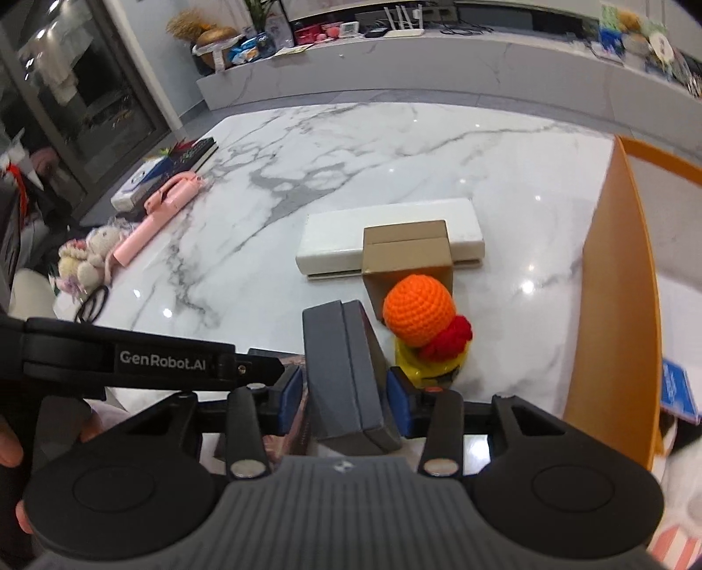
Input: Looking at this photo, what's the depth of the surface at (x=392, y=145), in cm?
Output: 40.3 cm, roughly.
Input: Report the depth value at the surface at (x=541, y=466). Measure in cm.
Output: Looks like 5.2 cm.
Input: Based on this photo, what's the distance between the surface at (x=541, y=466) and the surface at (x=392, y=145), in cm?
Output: Just about 42.2 cm.
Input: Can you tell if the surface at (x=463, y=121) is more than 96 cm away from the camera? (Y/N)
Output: N
